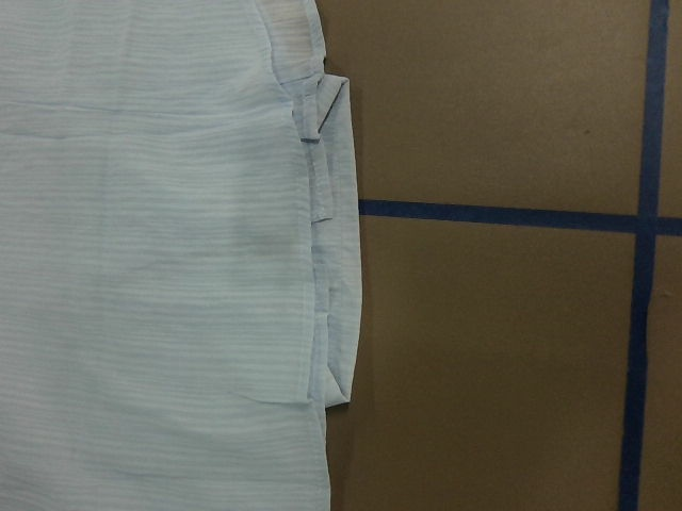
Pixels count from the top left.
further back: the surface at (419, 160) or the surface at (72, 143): the surface at (72, 143)
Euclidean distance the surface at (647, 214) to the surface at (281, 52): 9.5 inches
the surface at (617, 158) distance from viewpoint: 10.9 inches
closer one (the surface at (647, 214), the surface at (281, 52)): the surface at (647, 214)
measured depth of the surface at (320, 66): 12.4 inches
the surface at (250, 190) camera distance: 12.6 inches
